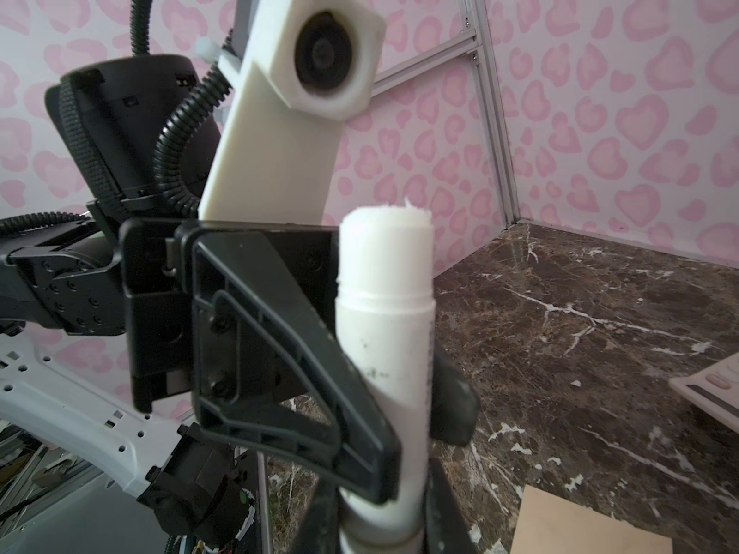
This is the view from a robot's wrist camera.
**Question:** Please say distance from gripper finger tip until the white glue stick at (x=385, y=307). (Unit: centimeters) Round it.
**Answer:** 5

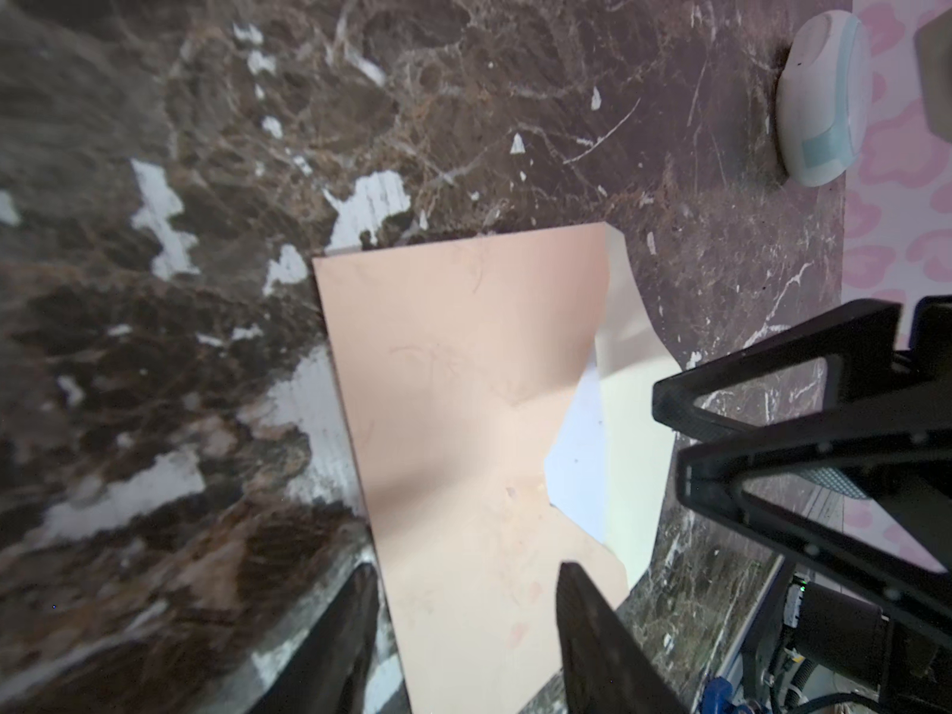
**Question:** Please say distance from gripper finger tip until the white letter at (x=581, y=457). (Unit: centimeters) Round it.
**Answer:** 9

